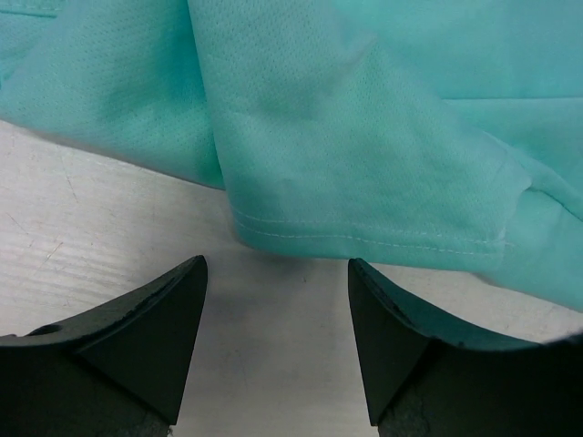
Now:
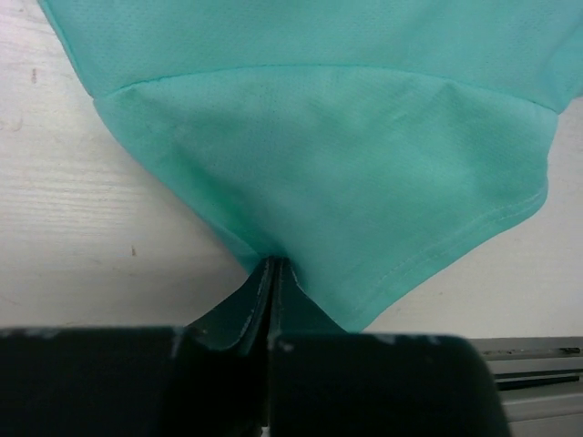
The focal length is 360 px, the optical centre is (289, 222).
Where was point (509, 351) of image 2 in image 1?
out of view
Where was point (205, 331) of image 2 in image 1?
on the gripper
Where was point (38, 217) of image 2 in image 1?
out of view
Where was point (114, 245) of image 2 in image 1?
out of view
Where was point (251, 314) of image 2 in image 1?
on the gripper
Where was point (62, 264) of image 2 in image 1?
out of view
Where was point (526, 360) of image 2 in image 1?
out of view
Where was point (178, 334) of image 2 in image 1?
on the gripper
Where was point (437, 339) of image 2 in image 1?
on the gripper
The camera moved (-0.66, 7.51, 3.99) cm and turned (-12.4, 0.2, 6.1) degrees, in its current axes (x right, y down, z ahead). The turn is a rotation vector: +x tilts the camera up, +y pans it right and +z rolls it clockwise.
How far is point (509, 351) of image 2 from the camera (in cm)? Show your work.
Match in image 1: out of view, so can't triangulate
Estimated depth ≈ 22.4 cm
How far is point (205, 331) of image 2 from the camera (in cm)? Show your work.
Match in image 1: it moves with the camera, so can't triangulate
Estimated depth ≈ 7.3 cm
